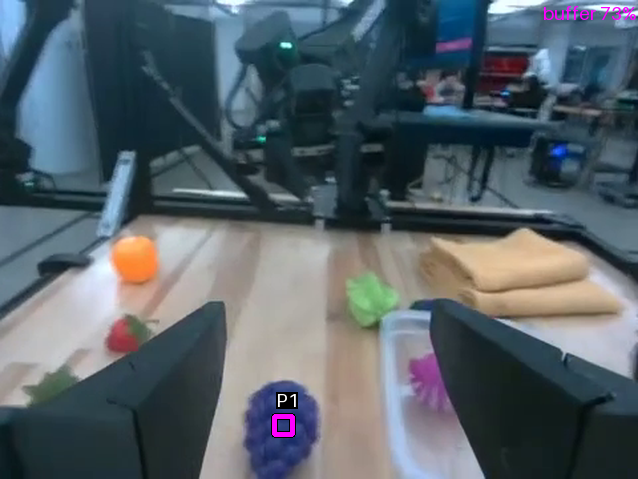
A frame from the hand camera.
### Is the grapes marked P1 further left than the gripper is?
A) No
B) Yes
B)

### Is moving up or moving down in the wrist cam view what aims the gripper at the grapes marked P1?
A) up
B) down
B)

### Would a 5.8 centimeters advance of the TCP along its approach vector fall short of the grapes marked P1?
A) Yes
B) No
A)

